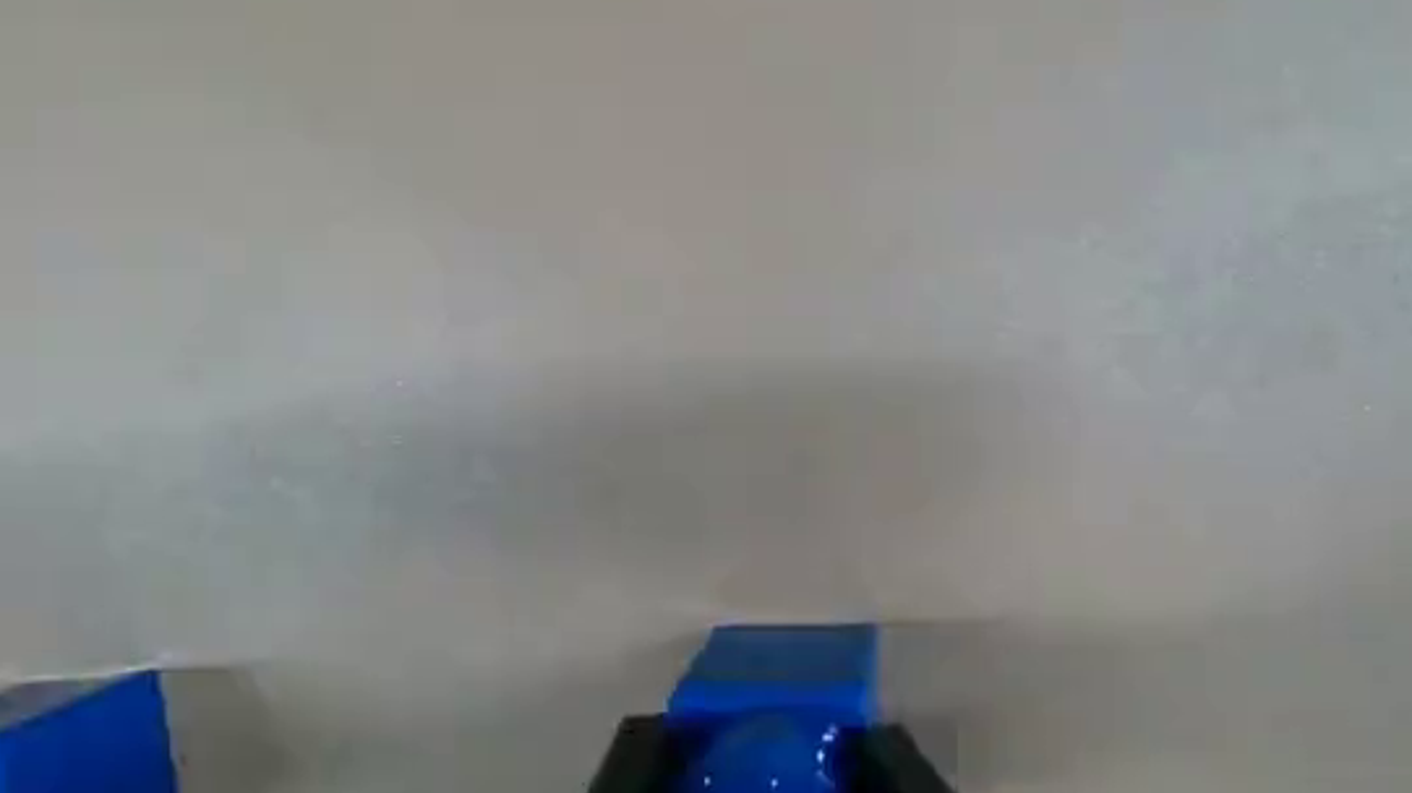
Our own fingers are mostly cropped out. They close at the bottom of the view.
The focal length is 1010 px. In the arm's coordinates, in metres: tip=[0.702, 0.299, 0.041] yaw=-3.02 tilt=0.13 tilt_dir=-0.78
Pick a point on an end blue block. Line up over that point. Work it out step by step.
End blue block: at (84, 770)
Where the gripper would land: (778, 757)
Offset right in the picture ≈ -0.126 m
Offset up in the picture ≈ -0.010 m
Picture right, in the arm's axes = (cos(yaw), sin(yaw)) = (cos(-3.02), sin(-3.02)) = (-0.993, -0.121)
Picture up, in the arm's axes = (-sin(yaw), cos(yaw)) = (0.121, -0.993)
Move = offset right × picture right + offset up × picture up = -0.126 × (-0.993, -0.121) + (-0.010) × (0.121, -0.993) = (0.124, 0.025) m
New position = tip + move = (0.702, 0.299) + (0.124, 0.025) = (0.826, 0.324) m
Length of the move = √(0.124² + 0.025²) = 0.126 m
Lined up before moving (within 0.02 m)? 0.126 ≥ 0.02, so no
